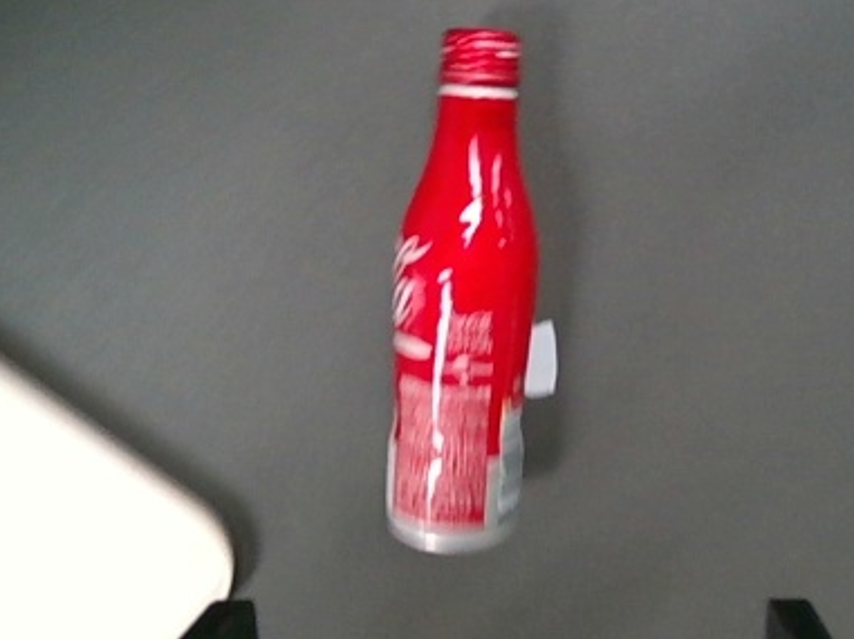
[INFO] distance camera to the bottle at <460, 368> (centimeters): 30
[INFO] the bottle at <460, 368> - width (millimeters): 49
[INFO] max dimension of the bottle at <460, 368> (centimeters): 18
